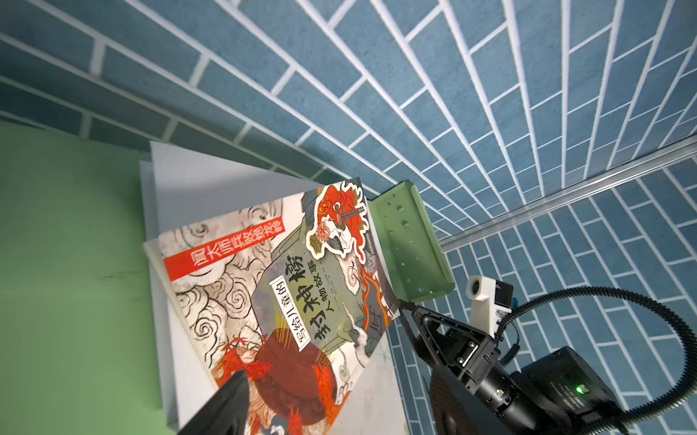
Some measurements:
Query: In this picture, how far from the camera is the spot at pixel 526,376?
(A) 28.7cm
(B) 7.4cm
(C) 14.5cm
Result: (A) 28.7cm
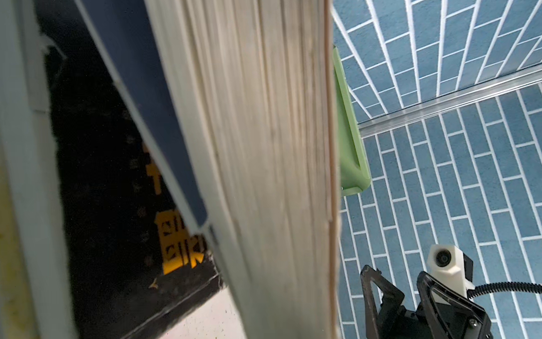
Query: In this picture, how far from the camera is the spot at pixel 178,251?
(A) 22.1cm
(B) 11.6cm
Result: (B) 11.6cm
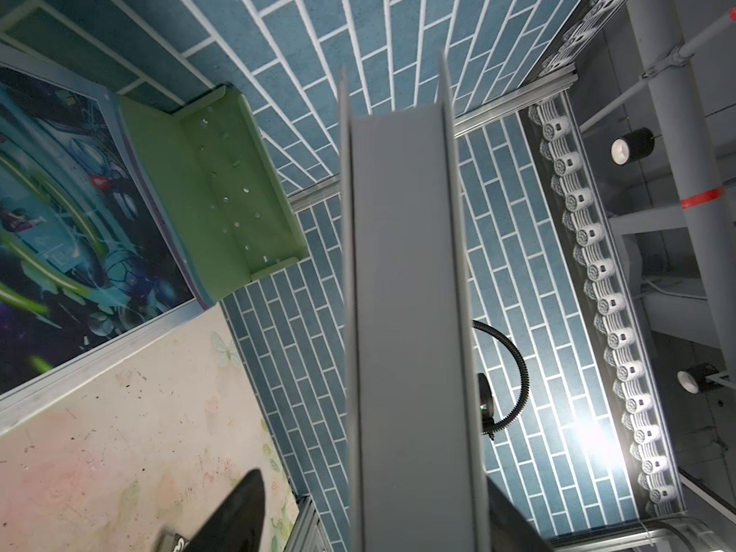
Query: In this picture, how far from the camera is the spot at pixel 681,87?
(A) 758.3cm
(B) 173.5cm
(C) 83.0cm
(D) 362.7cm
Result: (B) 173.5cm
